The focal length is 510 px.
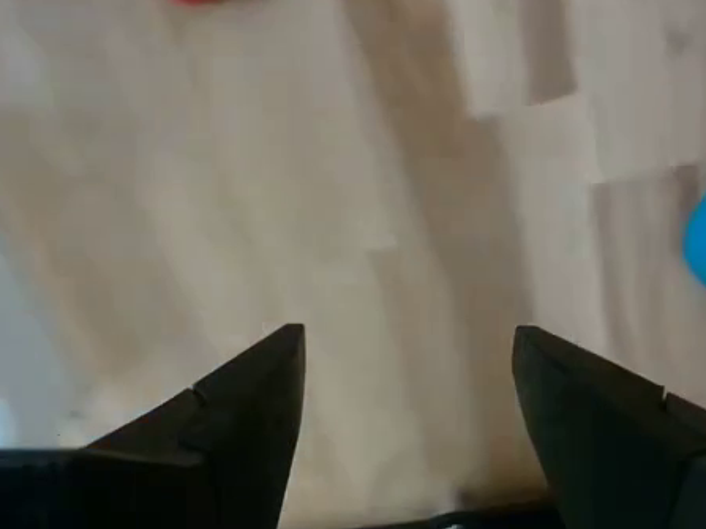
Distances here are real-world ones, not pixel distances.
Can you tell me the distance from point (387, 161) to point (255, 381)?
0.17m

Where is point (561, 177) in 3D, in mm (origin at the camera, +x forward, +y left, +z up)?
(221, -91, 38)

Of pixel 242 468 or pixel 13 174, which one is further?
pixel 13 174

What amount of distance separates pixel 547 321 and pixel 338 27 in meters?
0.16

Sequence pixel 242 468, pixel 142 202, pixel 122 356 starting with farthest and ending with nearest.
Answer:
pixel 122 356
pixel 142 202
pixel 242 468

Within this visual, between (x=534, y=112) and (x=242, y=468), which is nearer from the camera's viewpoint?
(x=242, y=468)

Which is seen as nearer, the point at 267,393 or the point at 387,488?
the point at 267,393

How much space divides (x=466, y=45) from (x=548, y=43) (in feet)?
0.11

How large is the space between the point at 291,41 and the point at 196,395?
0.18 m

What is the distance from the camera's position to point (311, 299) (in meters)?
0.26

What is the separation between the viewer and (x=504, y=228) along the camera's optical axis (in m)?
0.23

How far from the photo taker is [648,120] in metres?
0.21

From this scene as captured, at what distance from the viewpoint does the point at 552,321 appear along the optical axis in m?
0.25

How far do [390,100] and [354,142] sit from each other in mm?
24

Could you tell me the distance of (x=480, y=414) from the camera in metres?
0.27

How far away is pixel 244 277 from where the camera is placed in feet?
0.84

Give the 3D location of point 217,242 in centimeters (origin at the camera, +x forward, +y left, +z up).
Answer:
(25.1, 6.6, 1.1)

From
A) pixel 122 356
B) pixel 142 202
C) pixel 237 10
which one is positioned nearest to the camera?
pixel 237 10

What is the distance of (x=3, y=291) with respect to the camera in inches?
10.69

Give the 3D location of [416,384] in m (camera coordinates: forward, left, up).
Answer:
(0.268, -0.033, -0.063)

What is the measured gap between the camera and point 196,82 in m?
0.22

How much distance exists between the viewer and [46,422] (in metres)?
0.30
